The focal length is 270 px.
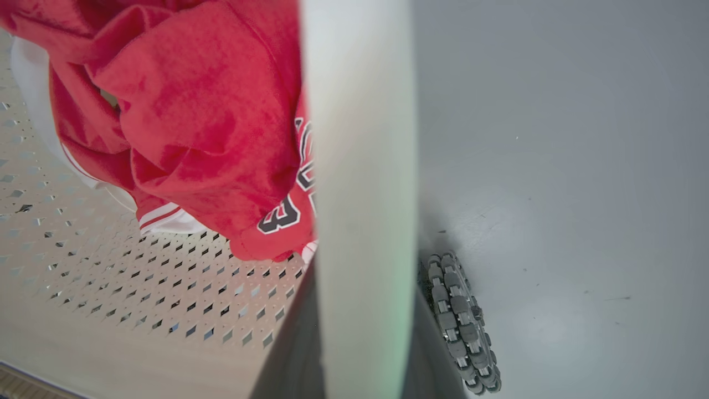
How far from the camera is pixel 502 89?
1.249 ft

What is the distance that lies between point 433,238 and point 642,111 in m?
0.340

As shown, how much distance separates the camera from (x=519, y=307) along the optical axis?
47.1cm

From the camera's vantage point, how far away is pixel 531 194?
1.342 feet

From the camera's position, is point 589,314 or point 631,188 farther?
point 589,314

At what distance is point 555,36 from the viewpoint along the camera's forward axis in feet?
1.149

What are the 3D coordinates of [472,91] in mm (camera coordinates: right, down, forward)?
(175, -152, 390)

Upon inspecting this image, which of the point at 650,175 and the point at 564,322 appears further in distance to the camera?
the point at 564,322

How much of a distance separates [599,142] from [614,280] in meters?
0.229

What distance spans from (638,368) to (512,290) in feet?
0.953

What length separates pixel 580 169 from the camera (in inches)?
15.20

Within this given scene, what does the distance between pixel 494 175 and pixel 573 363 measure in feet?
1.309

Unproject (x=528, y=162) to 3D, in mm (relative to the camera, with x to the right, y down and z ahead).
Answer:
(261, -51, 398)

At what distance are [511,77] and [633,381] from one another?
0.605m

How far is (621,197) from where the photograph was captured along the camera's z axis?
384 millimetres

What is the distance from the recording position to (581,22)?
33.7 cm

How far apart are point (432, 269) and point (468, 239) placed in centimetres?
12.7

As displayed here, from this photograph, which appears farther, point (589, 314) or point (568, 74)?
point (589, 314)

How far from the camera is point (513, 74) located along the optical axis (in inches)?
14.69

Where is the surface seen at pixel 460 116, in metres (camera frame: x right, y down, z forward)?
(0.161, -0.119, 0.403)

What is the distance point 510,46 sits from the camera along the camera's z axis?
36.5cm
